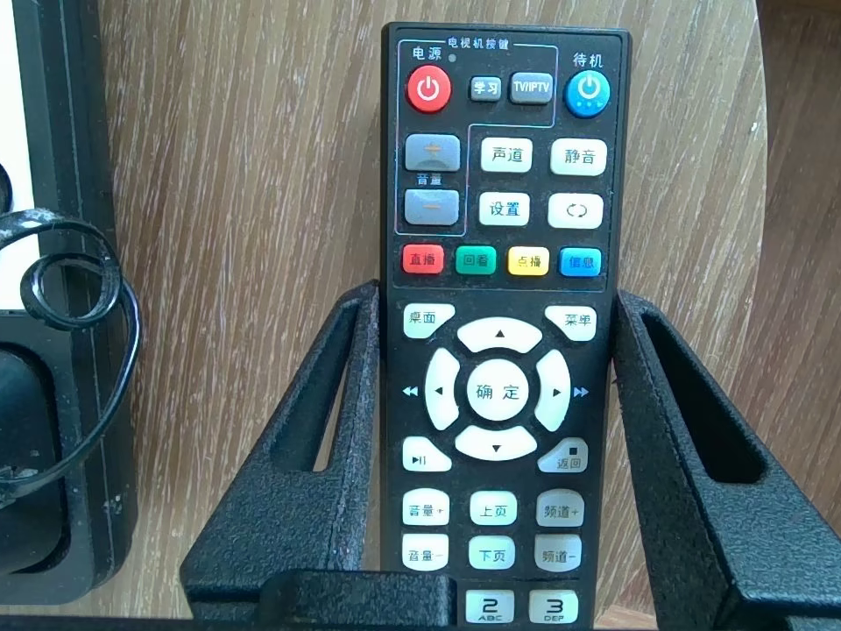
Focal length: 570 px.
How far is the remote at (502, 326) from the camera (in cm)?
11.4
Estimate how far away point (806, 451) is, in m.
0.228
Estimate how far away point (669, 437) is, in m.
0.083
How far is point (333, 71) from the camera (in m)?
0.137
